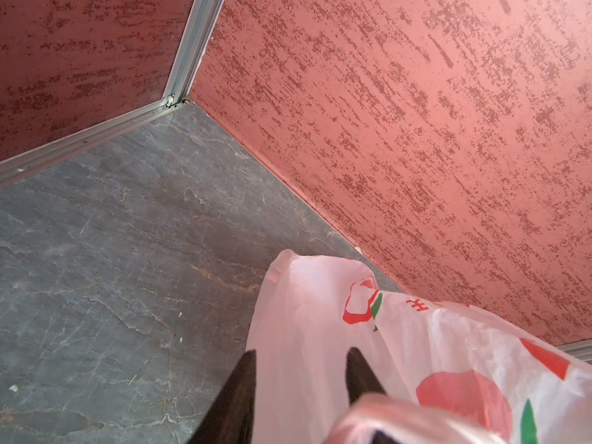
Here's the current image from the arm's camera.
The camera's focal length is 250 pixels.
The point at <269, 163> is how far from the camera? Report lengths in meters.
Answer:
0.618 meters.
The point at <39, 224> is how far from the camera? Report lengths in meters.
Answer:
0.289 meters.
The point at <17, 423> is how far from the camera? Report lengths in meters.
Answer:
0.214 meters.
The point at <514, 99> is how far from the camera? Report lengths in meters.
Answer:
0.414 meters.
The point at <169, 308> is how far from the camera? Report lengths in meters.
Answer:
0.325 meters.
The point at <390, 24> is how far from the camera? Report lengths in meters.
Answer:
0.409 meters.
